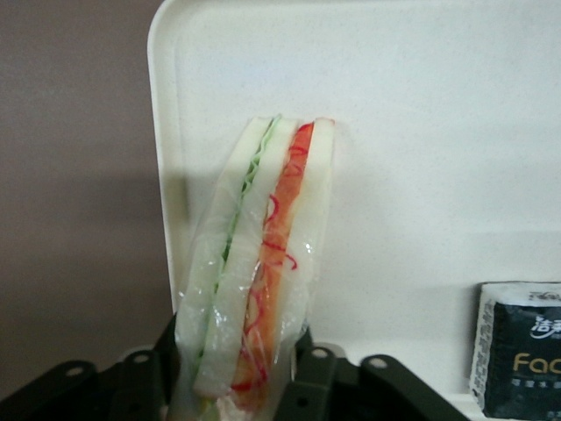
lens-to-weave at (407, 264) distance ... Not in the image.
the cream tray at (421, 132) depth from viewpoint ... 7.5 inches.
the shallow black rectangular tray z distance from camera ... Shallow black rectangular tray not visible.
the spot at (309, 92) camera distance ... 7.5 inches.
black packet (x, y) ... (517, 352)
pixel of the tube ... Not in view.
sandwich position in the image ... (259, 264)
